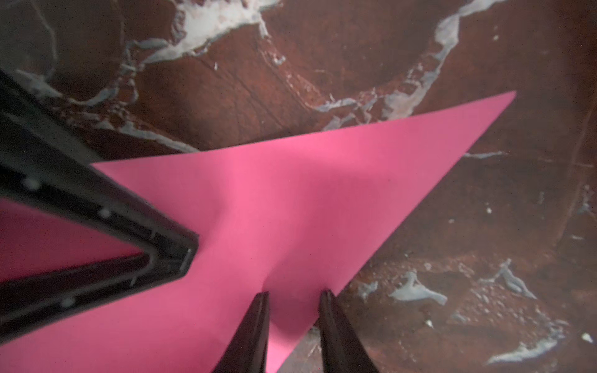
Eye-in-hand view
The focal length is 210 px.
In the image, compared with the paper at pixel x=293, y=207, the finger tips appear lower.
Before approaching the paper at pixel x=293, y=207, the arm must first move 0.1 centimeters to the left and 3.8 centimeters up.
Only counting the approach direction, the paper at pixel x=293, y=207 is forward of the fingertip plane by 1.5 centimeters.
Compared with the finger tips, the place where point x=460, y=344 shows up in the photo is lower.
